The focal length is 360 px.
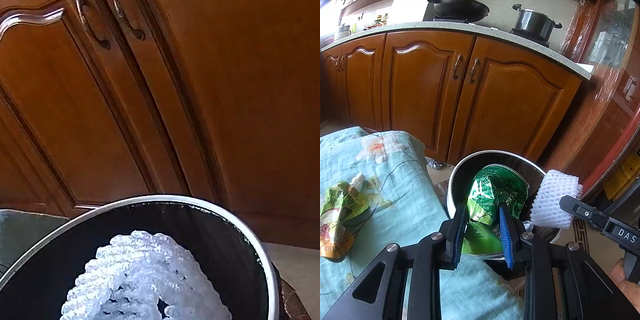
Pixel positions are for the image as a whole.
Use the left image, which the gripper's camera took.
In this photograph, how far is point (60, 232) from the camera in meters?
0.265

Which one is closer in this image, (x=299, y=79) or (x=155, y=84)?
(x=299, y=79)

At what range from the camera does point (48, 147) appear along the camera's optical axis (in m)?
0.874

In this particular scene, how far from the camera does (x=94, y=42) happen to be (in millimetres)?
621

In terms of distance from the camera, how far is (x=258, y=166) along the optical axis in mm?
657

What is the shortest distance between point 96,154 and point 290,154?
428 mm

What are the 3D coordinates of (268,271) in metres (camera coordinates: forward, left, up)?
(0.173, -0.057, -0.053)

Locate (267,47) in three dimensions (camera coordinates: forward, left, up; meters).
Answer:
(0.512, -0.166, 0.173)

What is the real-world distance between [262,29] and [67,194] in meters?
0.694

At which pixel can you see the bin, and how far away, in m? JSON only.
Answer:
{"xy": [269, 316], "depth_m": 0.150}

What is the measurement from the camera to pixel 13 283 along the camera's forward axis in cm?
23.9

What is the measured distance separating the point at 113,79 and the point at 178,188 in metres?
0.270

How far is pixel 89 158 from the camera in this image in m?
0.840

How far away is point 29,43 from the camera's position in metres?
0.673

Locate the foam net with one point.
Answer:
(146,310)

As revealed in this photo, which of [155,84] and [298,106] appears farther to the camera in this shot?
[155,84]

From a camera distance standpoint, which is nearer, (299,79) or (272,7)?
(272,7)

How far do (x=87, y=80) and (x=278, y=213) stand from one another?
45.1 centimetres

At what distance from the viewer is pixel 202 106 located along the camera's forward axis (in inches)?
24.76
